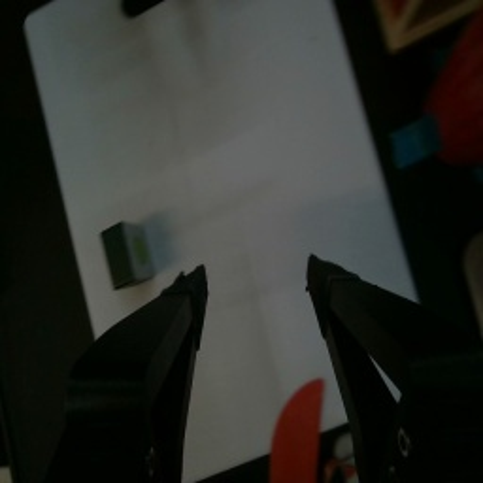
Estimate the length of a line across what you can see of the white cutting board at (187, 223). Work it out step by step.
Real span ≈ 27.1 cm
Opposite edges: (77, 254), (378, 170)
Apparent span = √((378 - 77)² + (254 - 170)²) = 313 px
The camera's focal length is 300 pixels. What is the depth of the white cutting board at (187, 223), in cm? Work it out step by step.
Distance from the camera = focal length × real span / apparent span = 300 × 27.1 / 313 = 26.0 cm
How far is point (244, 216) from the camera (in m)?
0.25
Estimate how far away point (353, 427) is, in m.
0.10
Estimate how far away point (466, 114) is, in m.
0.19
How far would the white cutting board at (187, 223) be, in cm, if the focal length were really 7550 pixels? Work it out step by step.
Distance from the camera = focal length × real span / apparent span = 7550 × 27.1 / 313 = 653.7 cm
